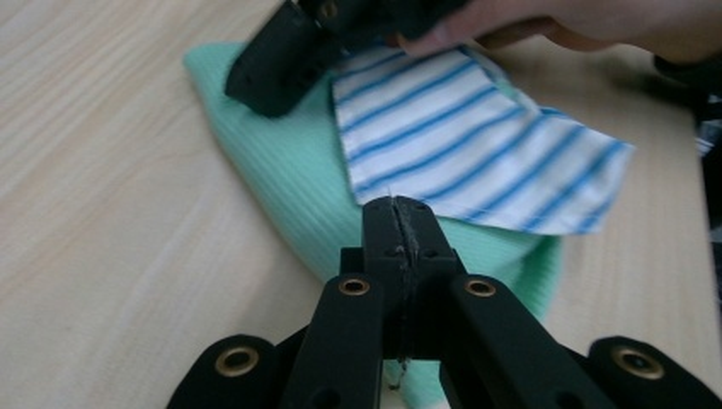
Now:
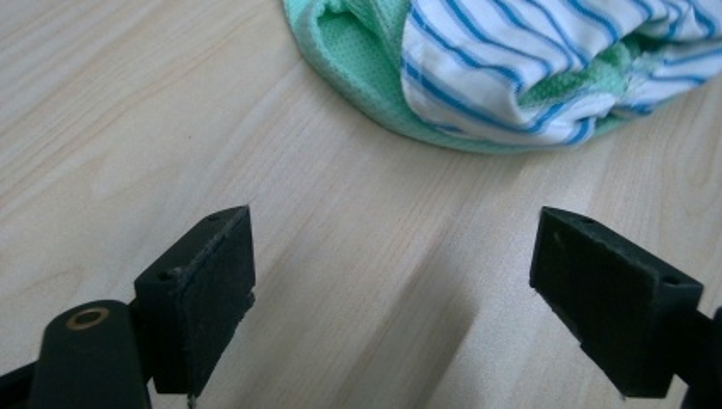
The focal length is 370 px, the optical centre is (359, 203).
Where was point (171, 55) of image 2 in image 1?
[40, 233]
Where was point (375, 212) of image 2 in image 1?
hidden
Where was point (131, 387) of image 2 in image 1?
on the gripper
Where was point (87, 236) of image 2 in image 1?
out of view
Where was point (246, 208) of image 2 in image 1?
on the gripper
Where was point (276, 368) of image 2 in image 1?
out of view
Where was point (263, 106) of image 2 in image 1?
[149, 276]
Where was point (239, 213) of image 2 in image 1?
on the gripper
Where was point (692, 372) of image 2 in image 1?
on the gripper
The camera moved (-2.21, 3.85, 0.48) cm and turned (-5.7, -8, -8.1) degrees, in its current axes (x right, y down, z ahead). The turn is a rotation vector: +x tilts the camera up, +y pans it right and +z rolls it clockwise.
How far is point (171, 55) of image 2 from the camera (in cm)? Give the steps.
In image 1: (40, 233)
Lens distortion: small
With the camera's turn undone = (40, 233) rotated by (5.7, 8, 8.1) degrees = (122, 158)
Parallax in y = 158 − 55 = 103 px
Pixels from centre = 158 − 203 = -45 px
Depth = (focal length × move down − pixels from centre × move ahead) / parallax = (370 × 3.85 − (-45) × 0.48) / 103 = (1424.5 − (-21.6)) / 103 = 1446.1 / 103 = 14.0 cm
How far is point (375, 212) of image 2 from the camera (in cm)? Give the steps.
In image 1: hidden, so can't triangulate
Estimated depth ≈ 12.7 cm
